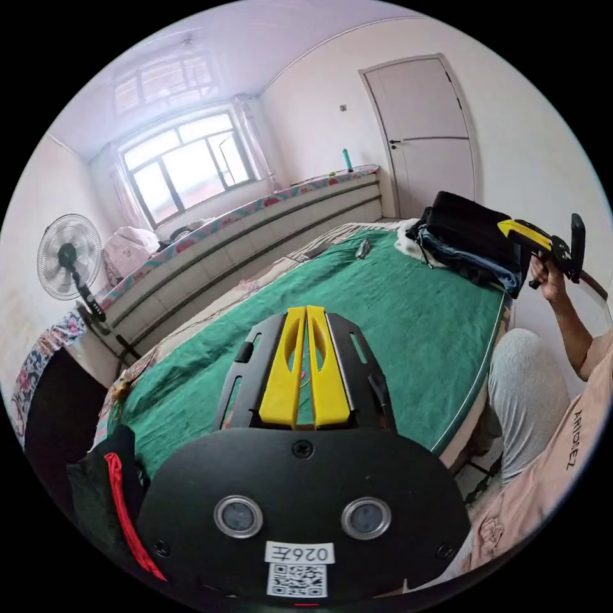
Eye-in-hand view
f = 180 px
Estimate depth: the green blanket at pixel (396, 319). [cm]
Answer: Approximately 46.3 cm.
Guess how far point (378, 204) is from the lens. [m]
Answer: Around 2.242 m.
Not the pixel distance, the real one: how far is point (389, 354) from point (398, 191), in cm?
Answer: About 258.8 cm, straight-line.
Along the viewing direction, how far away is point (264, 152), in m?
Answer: About 2.643 m.
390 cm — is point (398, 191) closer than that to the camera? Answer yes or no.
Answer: yes
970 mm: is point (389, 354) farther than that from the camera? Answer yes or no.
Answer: no
